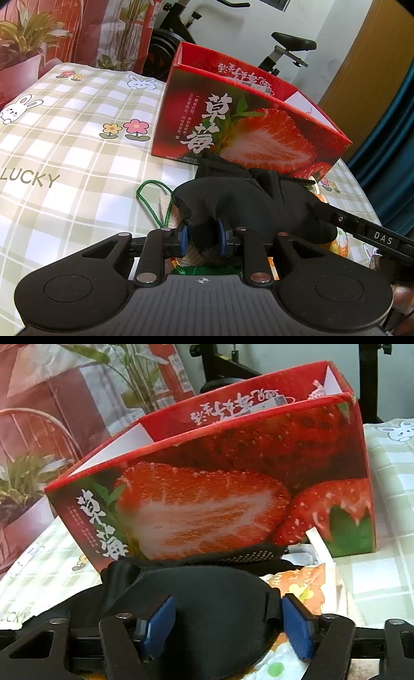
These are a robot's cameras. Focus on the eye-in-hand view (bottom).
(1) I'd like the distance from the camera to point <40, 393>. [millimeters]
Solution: 657
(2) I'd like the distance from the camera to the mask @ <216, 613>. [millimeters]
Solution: 139
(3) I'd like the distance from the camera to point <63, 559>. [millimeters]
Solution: 450
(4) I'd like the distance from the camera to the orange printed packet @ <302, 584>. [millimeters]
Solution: 172
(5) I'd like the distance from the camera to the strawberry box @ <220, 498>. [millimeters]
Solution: 233
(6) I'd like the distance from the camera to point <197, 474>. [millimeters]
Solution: 227
